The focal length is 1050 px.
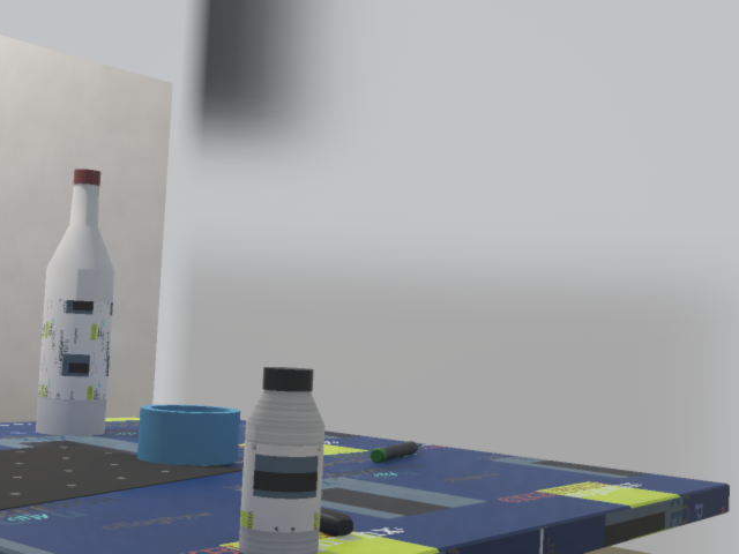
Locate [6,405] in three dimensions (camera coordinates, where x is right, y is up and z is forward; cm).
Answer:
(-48.8, -17.3, 141.4)

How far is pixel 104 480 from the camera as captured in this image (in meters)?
0.850

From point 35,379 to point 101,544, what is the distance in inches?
34.89

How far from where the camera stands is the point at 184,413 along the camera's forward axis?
3.179ft

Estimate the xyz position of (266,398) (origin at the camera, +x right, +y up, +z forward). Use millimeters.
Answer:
(-61, -71, 617)

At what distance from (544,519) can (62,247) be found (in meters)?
0.666

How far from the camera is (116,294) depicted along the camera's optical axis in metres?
1.554

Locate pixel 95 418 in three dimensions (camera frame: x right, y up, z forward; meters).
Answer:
(-0.309, -0.159, 1.184)

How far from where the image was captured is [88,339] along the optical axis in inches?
46.37

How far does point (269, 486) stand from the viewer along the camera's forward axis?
0.603 metres

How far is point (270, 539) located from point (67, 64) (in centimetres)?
105.9

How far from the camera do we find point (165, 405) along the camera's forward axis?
1041 mm

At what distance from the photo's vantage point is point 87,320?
1.177 m

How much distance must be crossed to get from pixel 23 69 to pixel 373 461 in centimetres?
75.9

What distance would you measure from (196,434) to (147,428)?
5.0 cm

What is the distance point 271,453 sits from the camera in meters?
0.604

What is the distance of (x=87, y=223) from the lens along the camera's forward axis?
3.942ft
